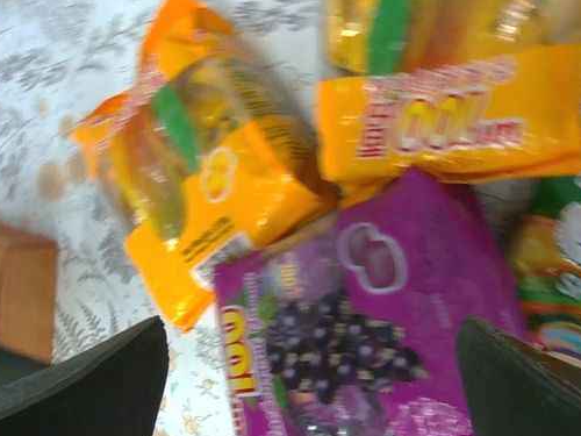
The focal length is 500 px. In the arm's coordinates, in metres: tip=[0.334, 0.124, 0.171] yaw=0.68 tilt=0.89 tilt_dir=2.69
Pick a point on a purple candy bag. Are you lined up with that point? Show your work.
Purple candy bag: at (344, 305)
Where the gripper would land if lowered vertically: (399, 290)
Error right in the picture ≈ -0.026 m
Error up in the picture ≈ -0.008 m
Picture right, in the arm's axes = (cos(yaw), sin(yaw)) = (cos(0.68), sin(0.68)) = (0.778, 0.629)
Picture up, in the arm's axes = (-sin(yaw), cos(yaw)) = (-0.629, 0.778)
Move = error right × picture right + error up × picture up = -0.026 × (0.778, 0.629) + (-0.008) × (-0.629, 0.778) = (-0.015, -0.023) m
Goal = tip + move = (0.334, 0.124) + (-0.015, -0.023) = (0.319, 0.101) m
Length of the move = √((-0.015)² + (-0.023)²) = 0.027 m
Lined up (within 0.02 m)? 0.027 ≥ 0.02, so no
